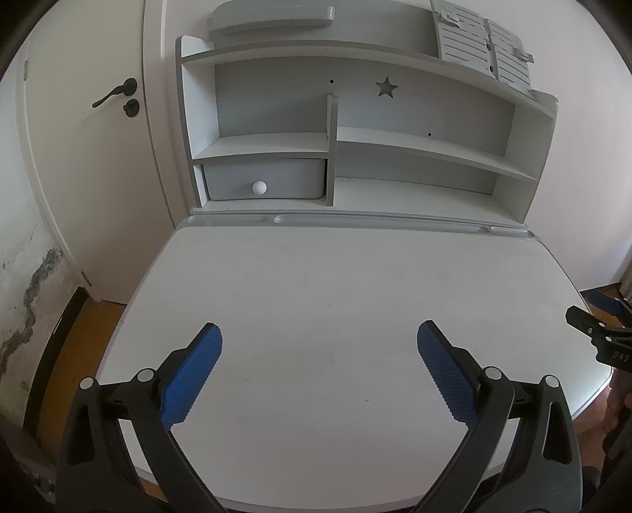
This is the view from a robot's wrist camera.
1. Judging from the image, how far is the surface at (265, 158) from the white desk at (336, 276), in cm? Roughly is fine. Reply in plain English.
Straight line: 23 centimeters.
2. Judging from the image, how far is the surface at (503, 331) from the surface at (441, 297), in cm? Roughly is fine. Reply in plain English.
Straight line: 10 centimeters.
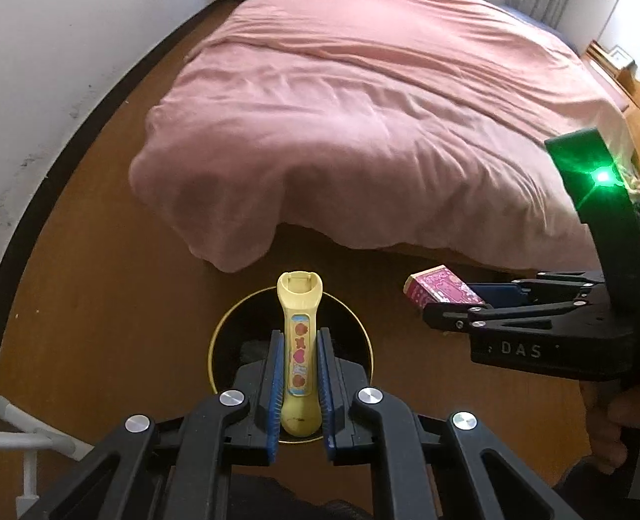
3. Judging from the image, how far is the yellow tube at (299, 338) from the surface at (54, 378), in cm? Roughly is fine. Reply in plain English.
Straight line: 76 centimeters.
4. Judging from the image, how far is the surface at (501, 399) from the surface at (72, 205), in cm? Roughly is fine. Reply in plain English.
Straight line: 140 centimeters.
